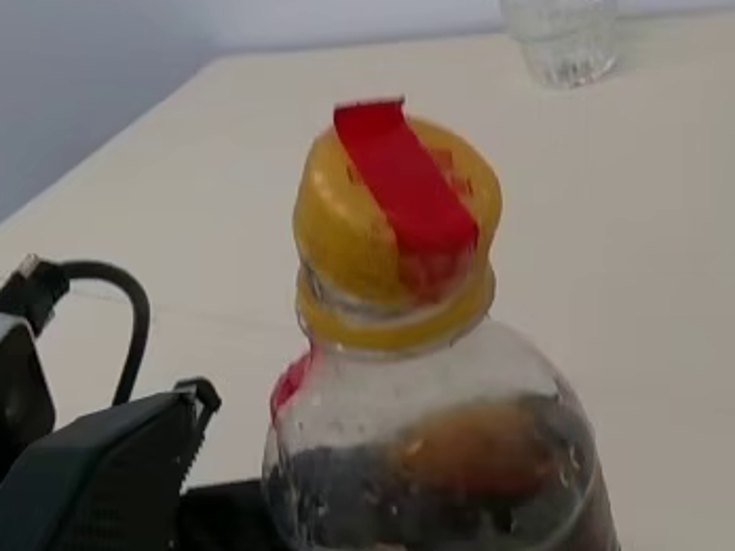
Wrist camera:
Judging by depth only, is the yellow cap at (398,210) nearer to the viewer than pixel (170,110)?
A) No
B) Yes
B) Yes
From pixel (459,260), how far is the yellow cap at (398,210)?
1.1cm
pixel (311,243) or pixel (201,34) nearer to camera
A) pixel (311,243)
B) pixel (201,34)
A) pixel (311,243)
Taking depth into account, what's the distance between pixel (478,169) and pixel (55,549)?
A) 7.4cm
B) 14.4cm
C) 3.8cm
A) 7.4cm
